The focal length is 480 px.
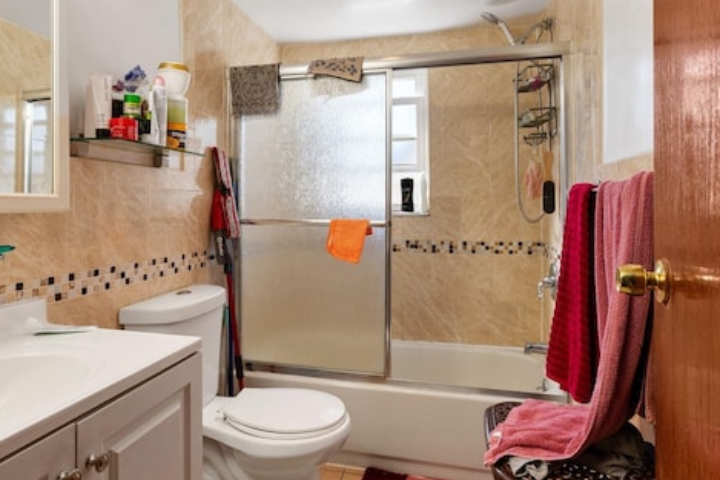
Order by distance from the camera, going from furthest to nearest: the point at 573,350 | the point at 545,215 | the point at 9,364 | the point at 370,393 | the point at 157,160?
the point at 545,215
the point at 370,393
the point at 157,160
the point at 573,350
the point at 9,364

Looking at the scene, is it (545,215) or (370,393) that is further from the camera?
(545,215)

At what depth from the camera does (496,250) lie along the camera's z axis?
9.67ft

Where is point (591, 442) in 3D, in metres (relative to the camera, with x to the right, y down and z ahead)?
(0.48, 0.42, 1.10)

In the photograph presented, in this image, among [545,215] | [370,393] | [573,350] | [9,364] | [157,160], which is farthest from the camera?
[545,215]

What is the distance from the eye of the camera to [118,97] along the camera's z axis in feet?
4.68

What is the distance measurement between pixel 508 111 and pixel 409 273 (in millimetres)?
1127

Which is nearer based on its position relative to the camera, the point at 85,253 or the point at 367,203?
the point at 85,253

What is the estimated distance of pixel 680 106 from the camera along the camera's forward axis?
663 mm

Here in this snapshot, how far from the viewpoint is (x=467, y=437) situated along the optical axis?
218 cm

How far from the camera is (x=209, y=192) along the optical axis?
2.25 meters

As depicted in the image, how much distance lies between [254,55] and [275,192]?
3.00 feet

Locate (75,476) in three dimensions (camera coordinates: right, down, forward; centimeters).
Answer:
(-50, 41, 83)

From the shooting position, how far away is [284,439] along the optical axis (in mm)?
1564

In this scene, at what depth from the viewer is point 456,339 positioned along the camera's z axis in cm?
301

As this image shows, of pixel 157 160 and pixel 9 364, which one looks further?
pixel 157 160

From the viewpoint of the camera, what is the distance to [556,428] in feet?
3.91

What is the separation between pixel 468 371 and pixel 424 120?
1522 millimetres

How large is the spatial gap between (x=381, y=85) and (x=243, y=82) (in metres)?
0.70

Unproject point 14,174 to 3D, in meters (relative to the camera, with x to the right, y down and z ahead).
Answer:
(-0.88, -0.17, 1.15)

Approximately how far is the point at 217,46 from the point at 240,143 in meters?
0.49

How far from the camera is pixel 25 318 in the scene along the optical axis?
1256 millimetres

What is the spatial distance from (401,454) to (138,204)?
157cm
